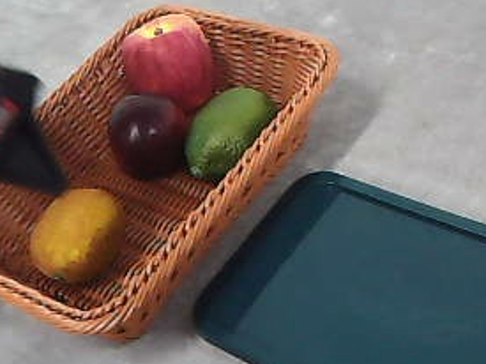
* **the red apple near <165, 53> aperture needed:** 3 in.
* **est. length of the green fruit near <232, 119>:** 3 in.
* **the dark purple fruit near <145, 124> grip opening:** 2 in.
